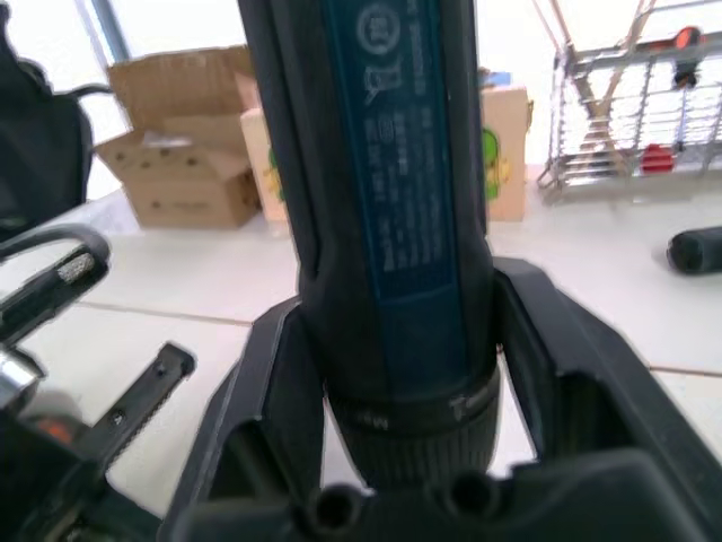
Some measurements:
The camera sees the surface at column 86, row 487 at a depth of 12.4 cm.
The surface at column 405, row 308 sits 7.0 cm from the camera.
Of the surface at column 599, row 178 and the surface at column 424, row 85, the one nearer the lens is the surface at column 424, row 85.
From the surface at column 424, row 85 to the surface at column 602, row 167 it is 45.3 cm.
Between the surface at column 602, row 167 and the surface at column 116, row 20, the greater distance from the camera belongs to the surface at column 116, row 20.
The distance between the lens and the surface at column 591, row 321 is 6.7 cm.
